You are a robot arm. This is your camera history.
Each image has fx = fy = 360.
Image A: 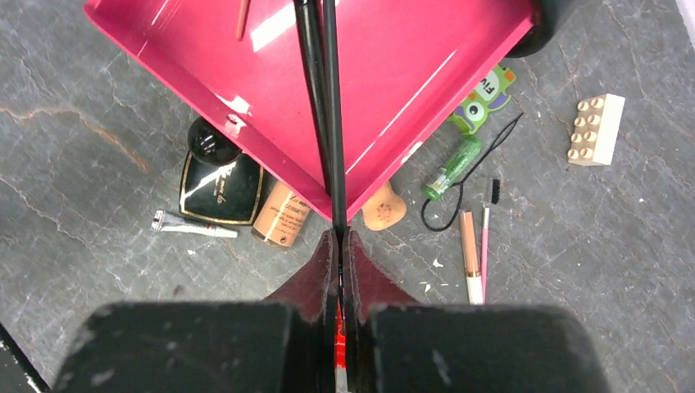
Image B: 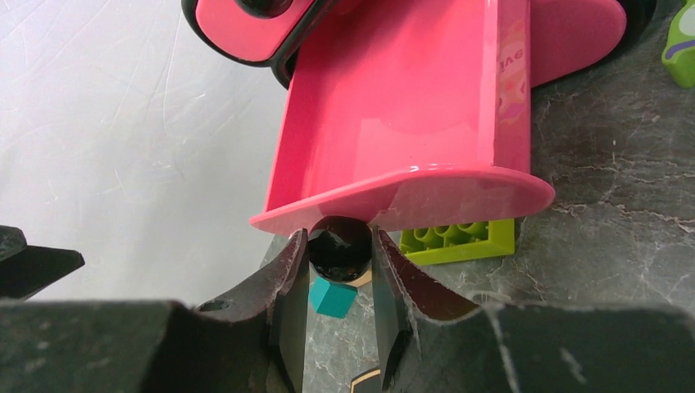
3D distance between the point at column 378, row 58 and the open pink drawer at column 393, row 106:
4.3 centimetres
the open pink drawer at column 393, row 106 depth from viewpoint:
18.6 centimetres
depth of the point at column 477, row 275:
18.7 centimetres
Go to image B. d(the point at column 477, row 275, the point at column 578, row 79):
11.4 centimetres
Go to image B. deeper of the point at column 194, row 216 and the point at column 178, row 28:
The point at column 194, row 216
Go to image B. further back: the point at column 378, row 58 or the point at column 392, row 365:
The point at column 378, row 58
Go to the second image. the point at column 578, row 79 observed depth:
18.1 centimetres
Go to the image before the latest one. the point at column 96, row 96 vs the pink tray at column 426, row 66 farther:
The point at column 96, row 96
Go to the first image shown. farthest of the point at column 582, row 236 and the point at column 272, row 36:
The point at column 582, row 236
